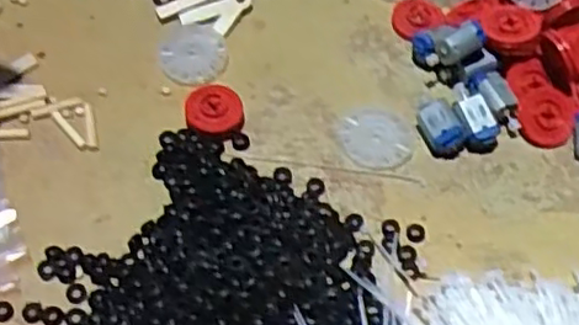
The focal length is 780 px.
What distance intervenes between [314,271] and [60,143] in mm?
160

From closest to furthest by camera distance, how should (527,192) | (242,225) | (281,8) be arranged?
(242,225)
(527,192)
(281,8)

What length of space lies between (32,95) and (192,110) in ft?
0.311

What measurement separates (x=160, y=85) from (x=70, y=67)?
5.6 centimetres

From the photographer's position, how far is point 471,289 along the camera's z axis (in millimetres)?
392

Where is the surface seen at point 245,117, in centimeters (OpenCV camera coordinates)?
(-2.5, -2.5, 44.3)

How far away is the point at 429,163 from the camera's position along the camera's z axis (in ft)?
1.442

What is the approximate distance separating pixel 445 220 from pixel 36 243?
0.214 meters

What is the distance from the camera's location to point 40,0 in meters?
0.484

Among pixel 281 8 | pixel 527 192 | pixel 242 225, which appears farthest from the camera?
pixel 281 8

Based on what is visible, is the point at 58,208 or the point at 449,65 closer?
the point at 58,208

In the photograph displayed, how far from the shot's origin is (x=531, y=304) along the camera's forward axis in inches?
15.31

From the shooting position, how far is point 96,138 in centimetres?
43.4

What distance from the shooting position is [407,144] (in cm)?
44.0

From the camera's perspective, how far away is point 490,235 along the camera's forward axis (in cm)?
42.0

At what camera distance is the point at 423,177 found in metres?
0.435

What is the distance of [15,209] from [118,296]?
7.7cm

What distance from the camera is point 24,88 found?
44.6 cm

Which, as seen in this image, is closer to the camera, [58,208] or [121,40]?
[58,208]

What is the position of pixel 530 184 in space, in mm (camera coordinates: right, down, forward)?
(132, 12, 437)

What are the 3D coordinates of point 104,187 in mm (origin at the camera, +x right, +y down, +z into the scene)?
(-100, 14, 420)

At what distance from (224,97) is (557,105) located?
189 mm

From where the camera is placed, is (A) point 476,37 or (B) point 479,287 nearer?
(B) point 479,287
